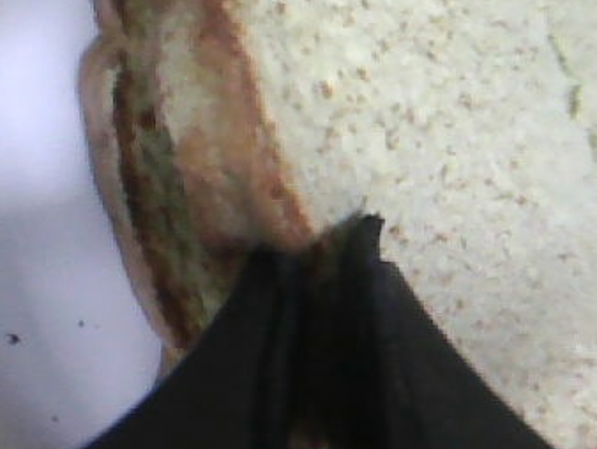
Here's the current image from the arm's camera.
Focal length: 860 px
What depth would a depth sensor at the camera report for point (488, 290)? About 15.4 cm
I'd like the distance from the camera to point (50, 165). About 16.2 cm
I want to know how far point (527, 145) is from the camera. About 15.8 cm
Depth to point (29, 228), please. About 16.1 cm
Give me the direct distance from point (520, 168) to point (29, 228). About 9.0 cm
